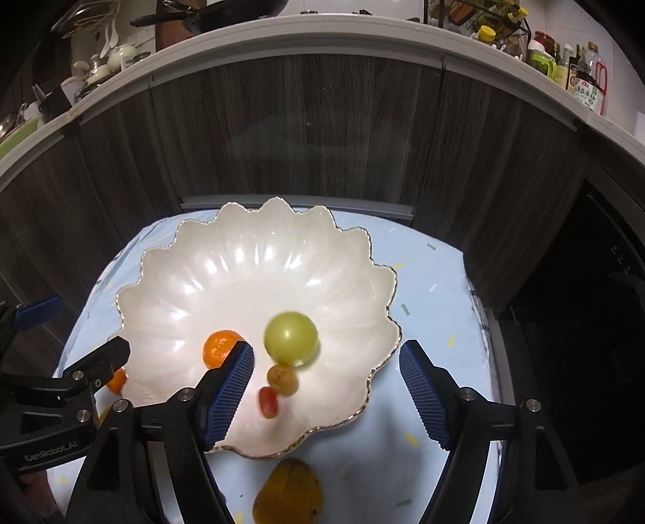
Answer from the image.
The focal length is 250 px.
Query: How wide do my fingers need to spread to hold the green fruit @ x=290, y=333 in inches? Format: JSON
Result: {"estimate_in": 1.8}
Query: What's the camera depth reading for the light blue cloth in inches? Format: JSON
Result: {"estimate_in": 6.4}
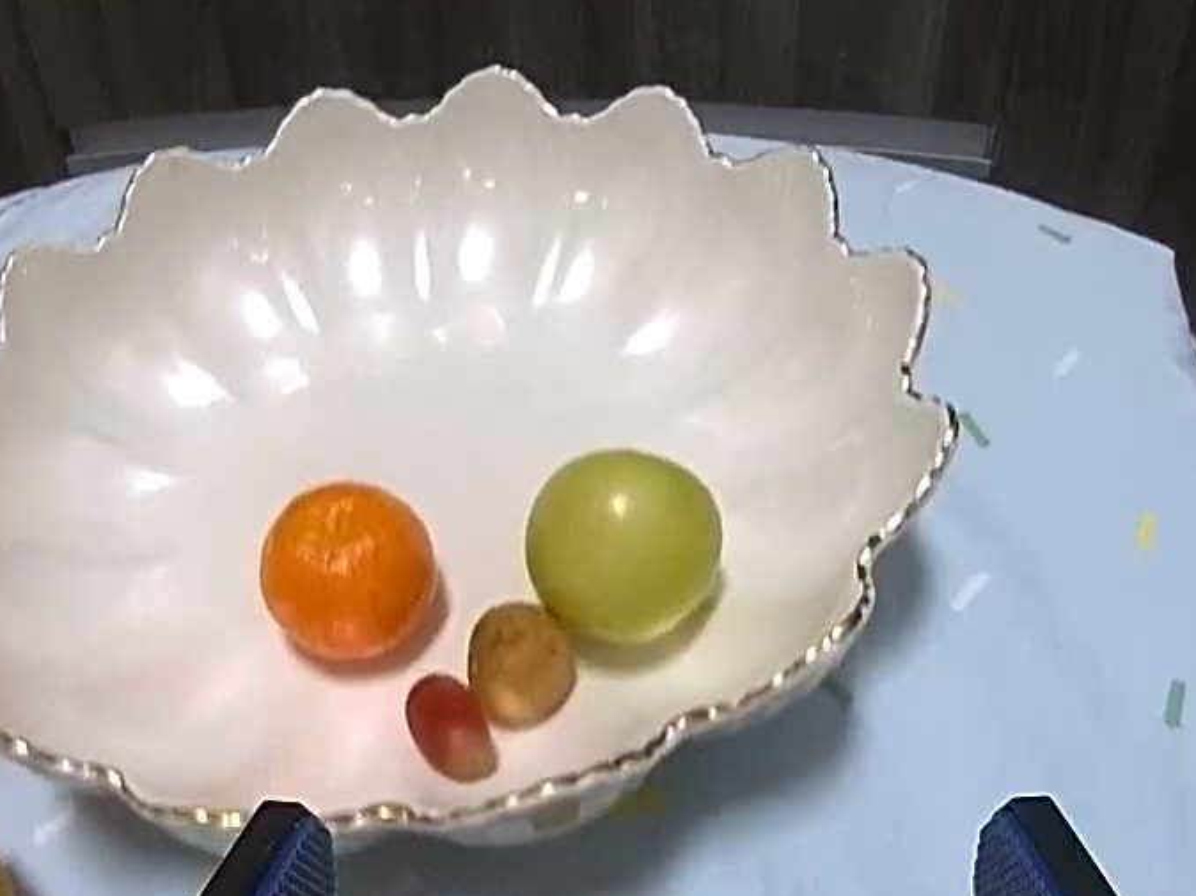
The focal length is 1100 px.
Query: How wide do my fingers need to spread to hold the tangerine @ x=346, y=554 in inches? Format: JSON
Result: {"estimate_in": 1.8}
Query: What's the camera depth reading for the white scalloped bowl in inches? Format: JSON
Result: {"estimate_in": 14.6}
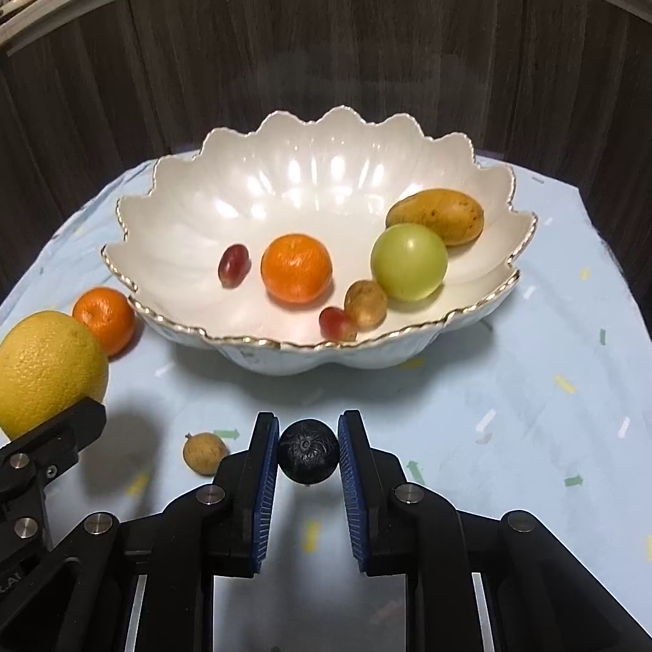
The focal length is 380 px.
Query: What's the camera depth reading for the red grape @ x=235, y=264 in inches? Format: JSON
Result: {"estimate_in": 10.0}
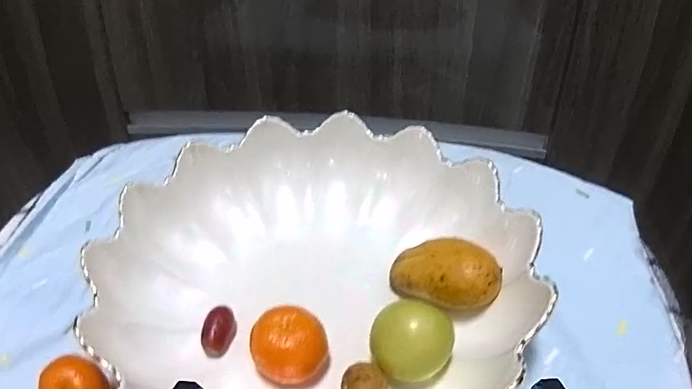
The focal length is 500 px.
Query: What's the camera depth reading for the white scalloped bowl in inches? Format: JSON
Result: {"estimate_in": 15.3}
